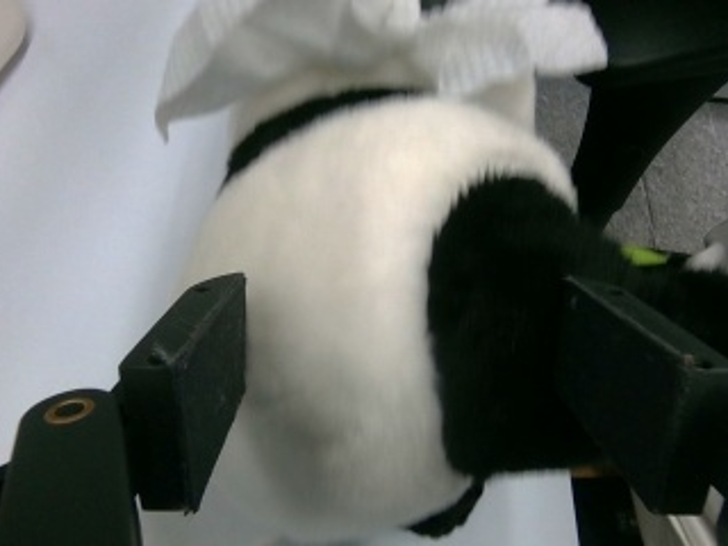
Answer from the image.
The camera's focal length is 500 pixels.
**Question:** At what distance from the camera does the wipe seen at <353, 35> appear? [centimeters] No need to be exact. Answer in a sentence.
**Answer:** From where the picture was taken, the wipe seen at <353, 35> is about 14cm away.

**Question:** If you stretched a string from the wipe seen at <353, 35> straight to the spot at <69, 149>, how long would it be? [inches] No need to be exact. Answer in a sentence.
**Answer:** The straight-line distance between the wipe seen at <353, 35> and the spot at <69, 149> is 8in.

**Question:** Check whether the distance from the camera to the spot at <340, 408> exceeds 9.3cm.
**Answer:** yes

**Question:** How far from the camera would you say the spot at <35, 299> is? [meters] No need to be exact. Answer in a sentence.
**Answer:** The estimated depth of the spot at <35, 299> from the camera is 0.24m.

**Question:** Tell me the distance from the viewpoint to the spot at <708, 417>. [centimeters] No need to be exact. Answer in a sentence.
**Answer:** In camera coordinates, the spot at <708, 417> has a depth of 7cm.

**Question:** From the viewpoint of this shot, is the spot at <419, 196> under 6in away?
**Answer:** yes

